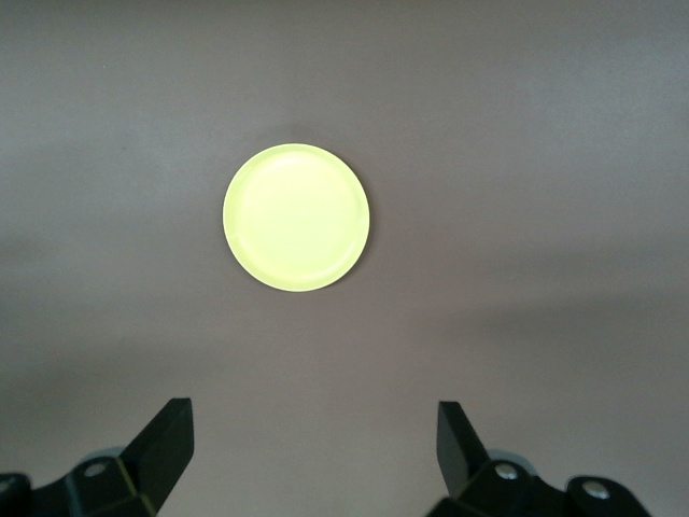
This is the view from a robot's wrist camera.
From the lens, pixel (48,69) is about 53.0 centimetres away.
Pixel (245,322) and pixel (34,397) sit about 34.9 centimetres from each other.
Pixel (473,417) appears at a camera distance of 57.6 centimetres.
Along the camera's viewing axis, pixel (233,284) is 56.6 centimetres out.
